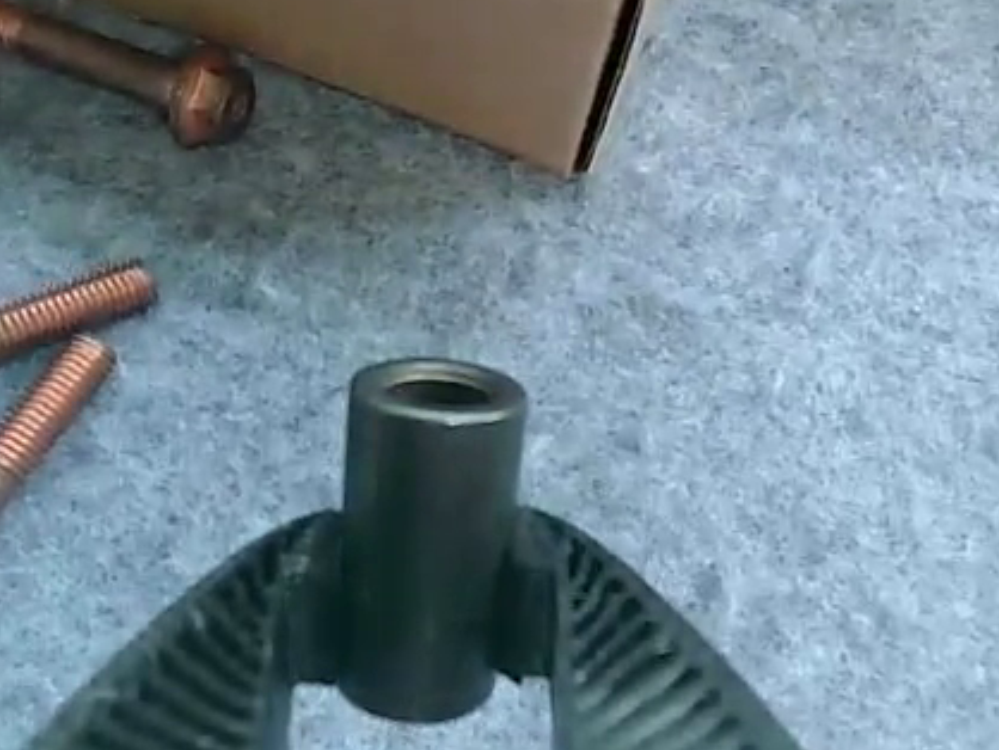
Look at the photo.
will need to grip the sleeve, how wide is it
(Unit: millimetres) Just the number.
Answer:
18
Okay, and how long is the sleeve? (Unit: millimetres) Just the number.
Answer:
40
